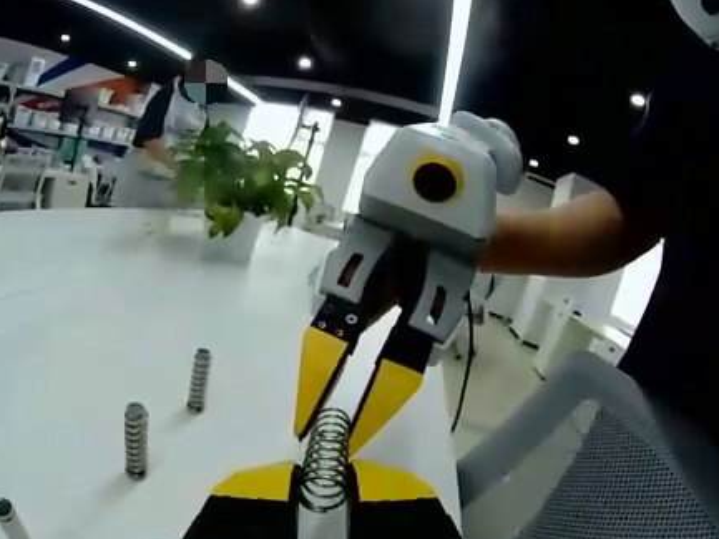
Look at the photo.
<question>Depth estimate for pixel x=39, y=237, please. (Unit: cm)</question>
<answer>52.6 centimeters</answer>
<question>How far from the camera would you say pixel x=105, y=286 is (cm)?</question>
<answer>43.0 centimeters</answer>
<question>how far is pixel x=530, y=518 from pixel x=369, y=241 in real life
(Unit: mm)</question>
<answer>264 millimeters</answer>
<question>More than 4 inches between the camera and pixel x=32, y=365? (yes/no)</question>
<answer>Yes</answer>
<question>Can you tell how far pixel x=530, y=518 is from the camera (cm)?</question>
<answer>21.6 centimeters</answer>
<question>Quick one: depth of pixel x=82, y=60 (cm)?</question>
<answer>299.7 centimeters</answer>
